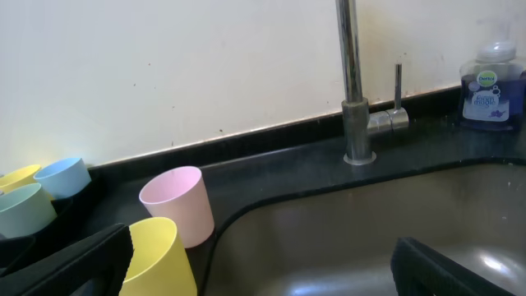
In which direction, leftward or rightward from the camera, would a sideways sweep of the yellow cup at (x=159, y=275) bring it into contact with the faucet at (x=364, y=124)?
rightward
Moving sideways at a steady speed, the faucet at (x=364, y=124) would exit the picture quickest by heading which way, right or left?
right
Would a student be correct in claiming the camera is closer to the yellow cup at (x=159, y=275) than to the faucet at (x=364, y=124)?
yes
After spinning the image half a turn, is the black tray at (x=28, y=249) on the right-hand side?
yes
